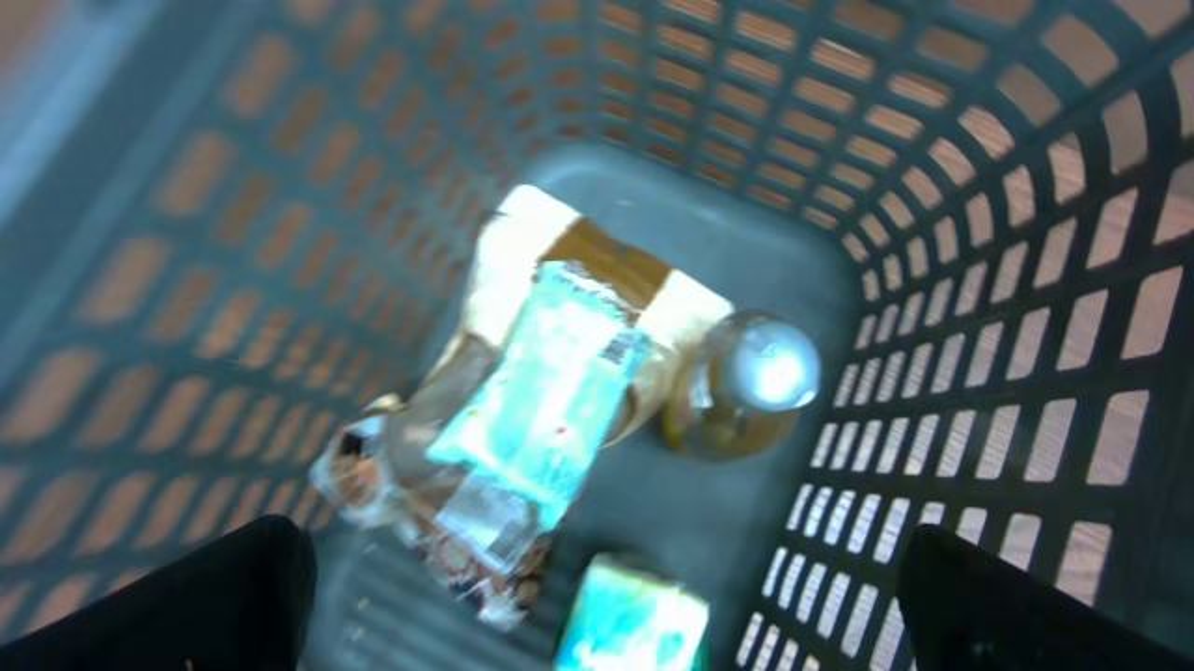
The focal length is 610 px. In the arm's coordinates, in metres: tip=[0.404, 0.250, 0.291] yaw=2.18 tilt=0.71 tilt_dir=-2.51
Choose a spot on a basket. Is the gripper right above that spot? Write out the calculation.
Basket: pixel (898, 164)
Spot straight below the gripper: (603, 509)
Error right in the picture ≈ 0.140 m
Error up in the picture ≈ 0.164 m
Picture right, in the arm's axes = (cos(yaw), sin(yaw)) = (cos(2.18), sin(2.18)) = (-0.572, 0.820)
Picture up, in the arm's axes = (-sin(yaw), cos(yaw)) = (-0.820, -0.572)
Move = error right × picture right + error up × picture up = 0.140 × (-0.572, 0.820) + 0.164 × (-0.820, -0.572) = (-0.215, 0.021) m
Target = tip + move = (0.404, 0.250) + (-0.215, 0.021) = (0.189, 0.271) m
Length of the move = √((-0.215)² + 0.021²) = 0.216 m
Lined up (within 0.02 m)? 0.216 ≥ 0.02, so no
